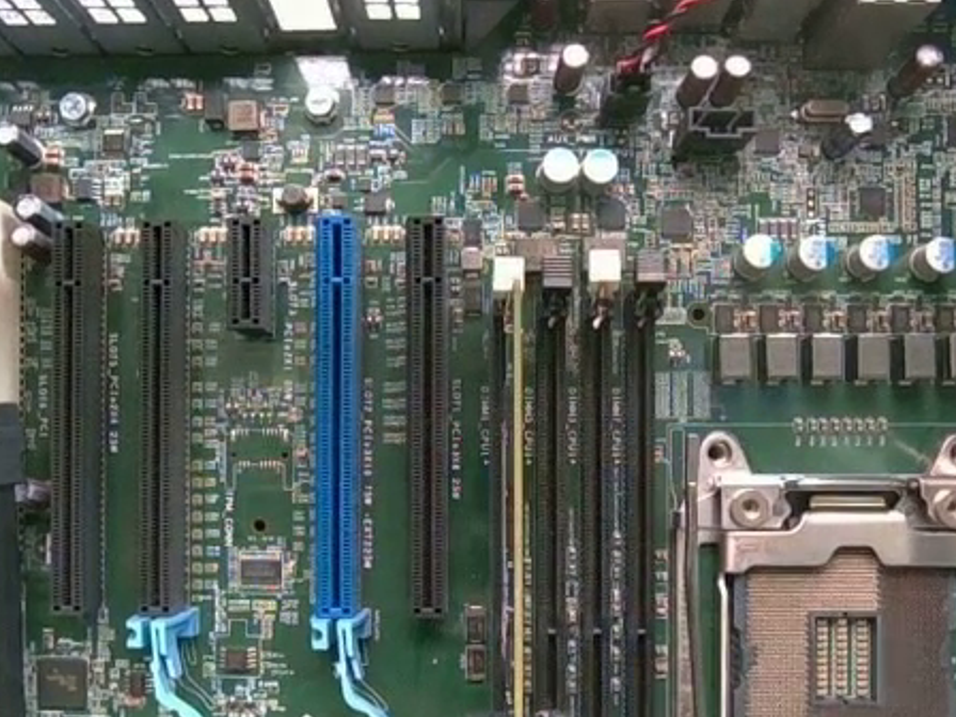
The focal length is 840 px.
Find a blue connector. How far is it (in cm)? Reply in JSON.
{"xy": [342, 624], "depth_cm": 18.4}
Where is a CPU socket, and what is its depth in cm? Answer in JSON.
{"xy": [858, 585], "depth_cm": 19.2}
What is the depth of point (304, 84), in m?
0.199
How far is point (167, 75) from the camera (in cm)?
20.0
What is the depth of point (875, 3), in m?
0.169
